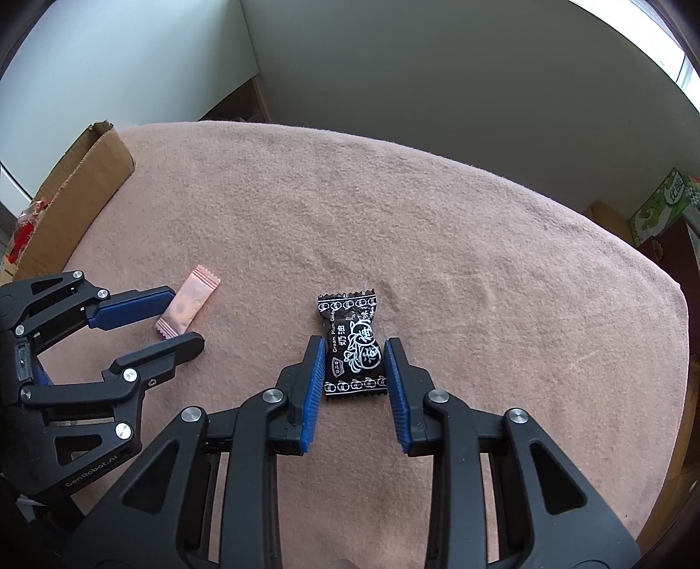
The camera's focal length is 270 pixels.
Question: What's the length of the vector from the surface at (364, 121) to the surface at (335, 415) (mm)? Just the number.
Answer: 673

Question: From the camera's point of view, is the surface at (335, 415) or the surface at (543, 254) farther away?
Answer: surface at (543, 254)

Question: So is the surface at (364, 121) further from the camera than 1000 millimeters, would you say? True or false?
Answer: False.

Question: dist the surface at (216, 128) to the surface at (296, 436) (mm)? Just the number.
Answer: 269

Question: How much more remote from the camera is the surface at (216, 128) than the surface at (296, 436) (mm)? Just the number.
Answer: 150

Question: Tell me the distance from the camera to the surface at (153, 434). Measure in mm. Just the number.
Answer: 103

